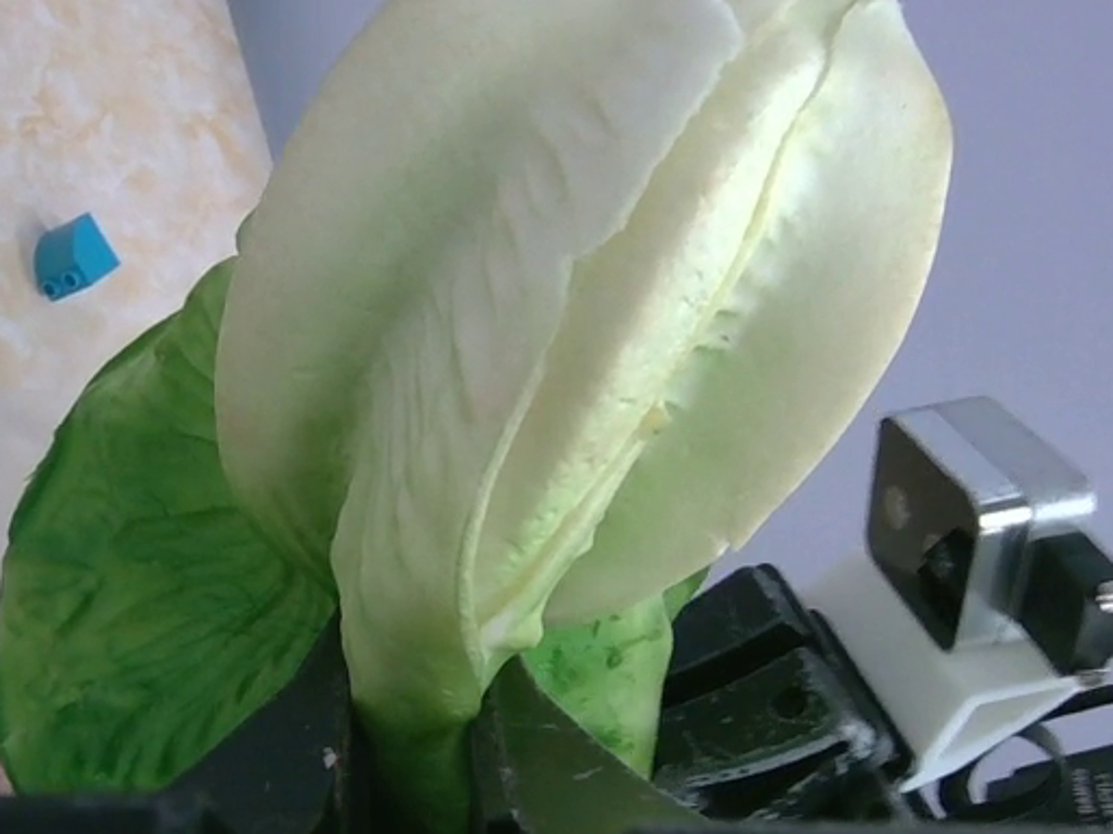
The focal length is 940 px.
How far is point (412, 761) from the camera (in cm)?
10.2
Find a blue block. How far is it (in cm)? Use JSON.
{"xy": [76, 256], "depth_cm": 48.5}
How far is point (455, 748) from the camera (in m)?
0.10
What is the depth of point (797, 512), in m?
0.67
